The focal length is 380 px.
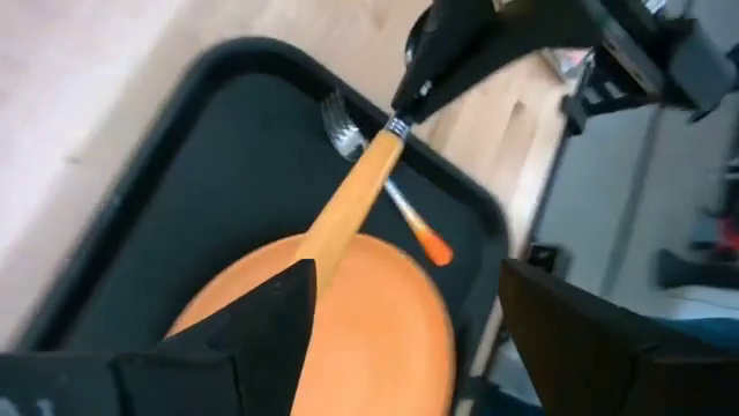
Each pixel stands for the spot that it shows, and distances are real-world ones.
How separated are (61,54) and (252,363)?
0.274 m

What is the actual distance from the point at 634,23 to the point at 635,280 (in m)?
2.429

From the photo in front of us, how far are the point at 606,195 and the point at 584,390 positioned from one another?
222.5 cm

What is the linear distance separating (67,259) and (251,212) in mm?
118

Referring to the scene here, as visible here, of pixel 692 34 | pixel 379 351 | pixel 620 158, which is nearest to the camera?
pixel 692 34

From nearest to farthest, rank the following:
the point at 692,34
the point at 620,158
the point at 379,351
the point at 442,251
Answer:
the point at 692,34 < the point at 379,351 < the point at 442,251 < the point at 620,158

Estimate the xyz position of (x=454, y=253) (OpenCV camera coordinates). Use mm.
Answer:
(86, 44, 395)

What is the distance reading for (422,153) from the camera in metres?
0.357

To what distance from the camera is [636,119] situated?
2112 millimetres

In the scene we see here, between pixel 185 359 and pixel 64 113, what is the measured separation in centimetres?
26.8

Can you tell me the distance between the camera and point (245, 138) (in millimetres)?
290

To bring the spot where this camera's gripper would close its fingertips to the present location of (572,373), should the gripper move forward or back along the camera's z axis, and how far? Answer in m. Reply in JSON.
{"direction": "back", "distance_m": 0.038}

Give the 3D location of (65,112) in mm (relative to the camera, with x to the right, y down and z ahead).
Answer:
(-195, -63, 235)

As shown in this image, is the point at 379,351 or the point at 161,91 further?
the point at 379,351

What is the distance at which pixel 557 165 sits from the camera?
19.27 inches

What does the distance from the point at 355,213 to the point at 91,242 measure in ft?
0.605

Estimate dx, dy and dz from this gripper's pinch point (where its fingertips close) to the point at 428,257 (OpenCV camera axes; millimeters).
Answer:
(47, 27, 268)

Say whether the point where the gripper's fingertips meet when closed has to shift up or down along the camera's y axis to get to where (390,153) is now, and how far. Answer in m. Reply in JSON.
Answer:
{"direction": "up", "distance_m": 0.043}

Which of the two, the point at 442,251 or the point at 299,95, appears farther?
the point at 442,251

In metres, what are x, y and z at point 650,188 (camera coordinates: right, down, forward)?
(1.639, -0.133, 2.181)

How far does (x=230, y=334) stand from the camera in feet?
0.205

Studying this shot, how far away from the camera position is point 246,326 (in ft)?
0.215

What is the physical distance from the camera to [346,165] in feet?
1.095

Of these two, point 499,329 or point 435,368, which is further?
point 499,329

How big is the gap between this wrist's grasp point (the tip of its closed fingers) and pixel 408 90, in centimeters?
8.9

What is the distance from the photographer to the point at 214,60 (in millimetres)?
261

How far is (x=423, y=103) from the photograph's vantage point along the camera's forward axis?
16.4 cm
